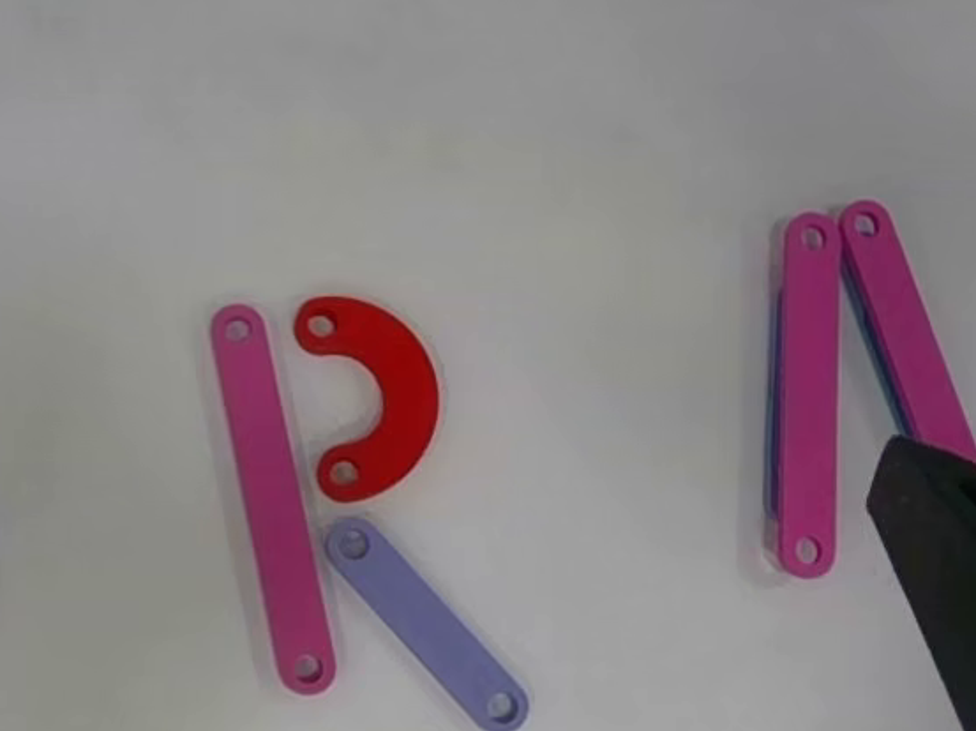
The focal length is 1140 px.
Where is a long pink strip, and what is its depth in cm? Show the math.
Position in the image: (809, 244)
Edge pixels: (805, 576), (808, 212)
Size in pixels = √((808 − 805)² + (576 − 212)²) = 364 px
Real size ≈ 13.1 cm
Depth = focal length × real size ÷ size in pixels = 1140 × 13.1 ÷ 364 = 41.0 cm
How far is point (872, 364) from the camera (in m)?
0.411
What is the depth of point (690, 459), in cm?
39.5
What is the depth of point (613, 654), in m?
0.381
